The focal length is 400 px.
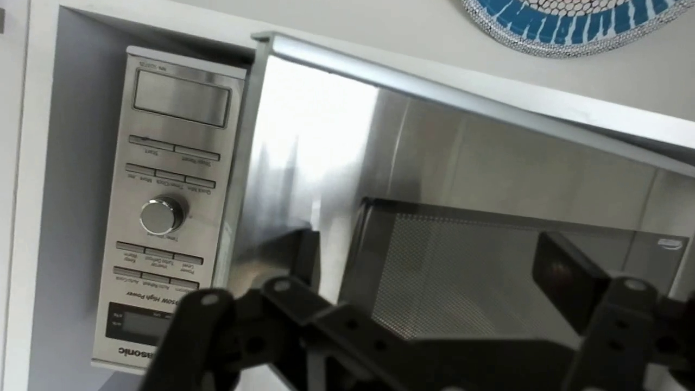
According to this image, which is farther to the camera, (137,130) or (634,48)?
(634,48)

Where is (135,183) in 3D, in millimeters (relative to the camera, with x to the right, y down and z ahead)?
(-164, -10, 305)

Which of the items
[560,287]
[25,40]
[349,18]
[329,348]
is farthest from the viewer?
[349,18]

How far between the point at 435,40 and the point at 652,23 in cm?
34.3

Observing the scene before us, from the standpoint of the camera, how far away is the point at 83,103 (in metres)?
0.317

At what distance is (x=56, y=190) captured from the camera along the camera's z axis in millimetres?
307

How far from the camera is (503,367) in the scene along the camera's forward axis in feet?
0.279

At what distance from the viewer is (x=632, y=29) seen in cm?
63.0

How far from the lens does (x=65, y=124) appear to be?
303 millimetres

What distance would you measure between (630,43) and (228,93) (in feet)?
2.246

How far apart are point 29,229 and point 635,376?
1.214ft

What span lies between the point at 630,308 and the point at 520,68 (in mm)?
637

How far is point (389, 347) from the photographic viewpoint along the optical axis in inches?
3.26

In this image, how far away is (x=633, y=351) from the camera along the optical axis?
0.081 metres

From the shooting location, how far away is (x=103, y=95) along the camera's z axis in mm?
340

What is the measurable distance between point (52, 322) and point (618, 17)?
82.8cm

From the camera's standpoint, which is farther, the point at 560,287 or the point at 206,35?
the point at 206,35

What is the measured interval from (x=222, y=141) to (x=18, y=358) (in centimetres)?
24.1

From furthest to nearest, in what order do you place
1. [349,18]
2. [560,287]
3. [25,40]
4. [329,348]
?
[349,18] > [25,40] > [560,287] > [329,348]

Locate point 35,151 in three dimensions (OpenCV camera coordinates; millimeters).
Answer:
(-228, -33, 288)

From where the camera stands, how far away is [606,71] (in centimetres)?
66.3

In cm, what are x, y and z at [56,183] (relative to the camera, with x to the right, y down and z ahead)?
(-22.5, -1.0, 30.6)
